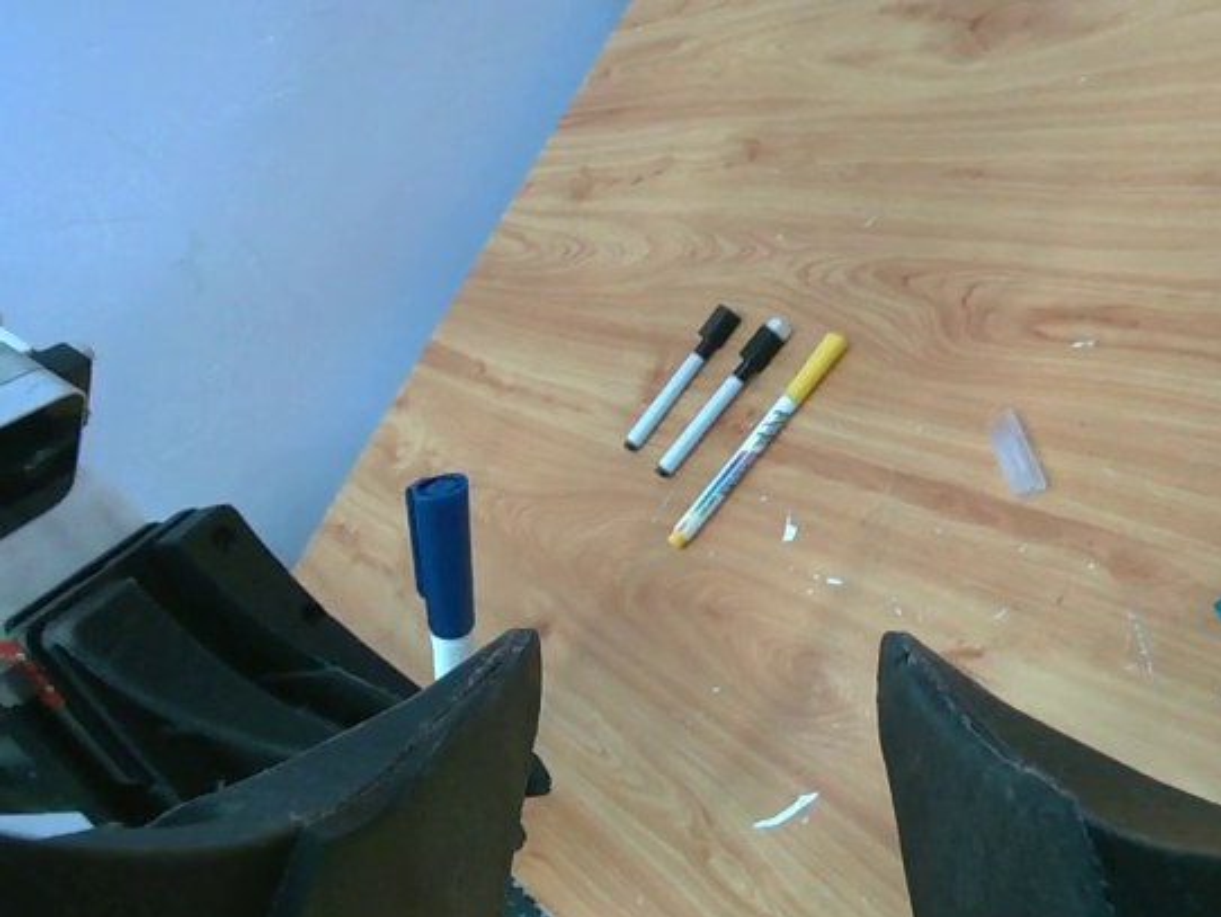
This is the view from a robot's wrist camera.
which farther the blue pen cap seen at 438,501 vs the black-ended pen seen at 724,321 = black-ended pen
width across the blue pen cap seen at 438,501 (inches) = 0.5
